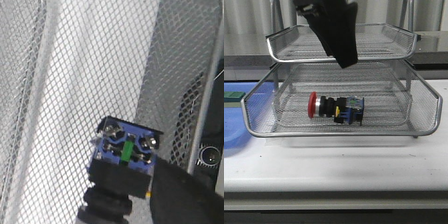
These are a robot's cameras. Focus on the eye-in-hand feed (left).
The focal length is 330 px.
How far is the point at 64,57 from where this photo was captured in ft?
0.957

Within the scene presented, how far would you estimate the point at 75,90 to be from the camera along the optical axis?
0.962ft

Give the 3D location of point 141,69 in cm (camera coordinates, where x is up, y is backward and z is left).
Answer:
(3.8, -29.6, -2.6)

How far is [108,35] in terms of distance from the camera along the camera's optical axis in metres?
0.293

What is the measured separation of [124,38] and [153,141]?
12.8 centimetres

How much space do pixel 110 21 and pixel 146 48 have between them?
0.130 ft

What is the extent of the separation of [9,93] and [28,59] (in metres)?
0.036

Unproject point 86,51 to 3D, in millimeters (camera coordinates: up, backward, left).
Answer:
(54, -293, 23)

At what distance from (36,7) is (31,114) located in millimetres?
96

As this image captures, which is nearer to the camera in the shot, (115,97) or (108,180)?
(108,180)

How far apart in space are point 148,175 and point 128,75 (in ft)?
0.395

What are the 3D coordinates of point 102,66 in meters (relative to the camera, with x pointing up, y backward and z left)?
(0.041, -0.294, 0.008)

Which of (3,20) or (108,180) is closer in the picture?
(108,180)

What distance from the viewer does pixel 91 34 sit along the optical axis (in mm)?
292

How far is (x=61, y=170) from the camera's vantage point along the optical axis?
297mm

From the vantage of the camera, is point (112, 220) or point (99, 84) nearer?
point (112, 220)

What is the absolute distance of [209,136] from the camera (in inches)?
34.10

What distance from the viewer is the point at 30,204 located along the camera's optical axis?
303 millimetres

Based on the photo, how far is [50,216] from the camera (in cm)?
30.4

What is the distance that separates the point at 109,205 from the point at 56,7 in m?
0.184

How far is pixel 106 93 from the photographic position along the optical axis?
0.295 m
